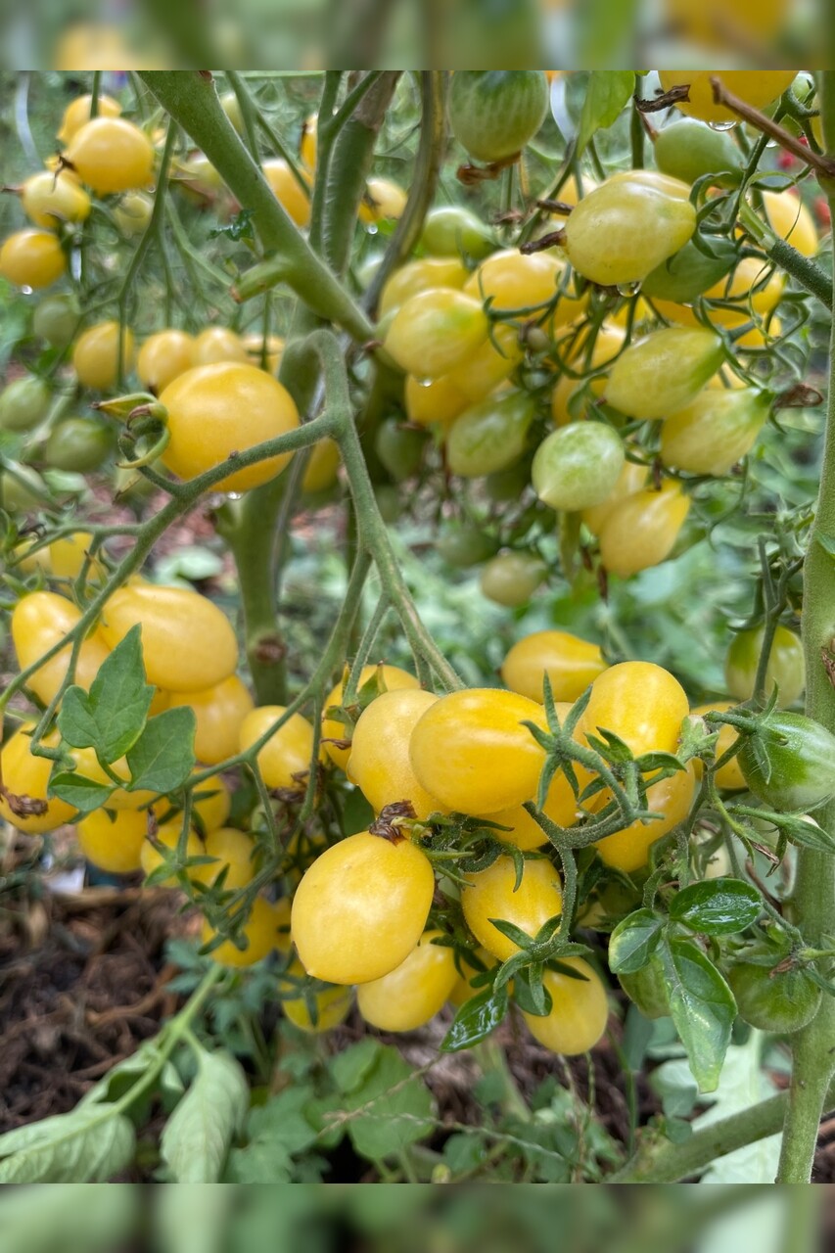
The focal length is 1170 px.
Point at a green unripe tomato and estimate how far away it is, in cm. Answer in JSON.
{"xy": [496, 111], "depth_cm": 33.4}
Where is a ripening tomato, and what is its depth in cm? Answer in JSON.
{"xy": [361, 908], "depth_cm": 24.8}
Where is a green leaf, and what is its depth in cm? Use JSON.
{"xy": [699, 1009], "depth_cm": 23.8}
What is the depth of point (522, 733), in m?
0.25
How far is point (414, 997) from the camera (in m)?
0.31
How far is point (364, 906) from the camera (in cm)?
24.8
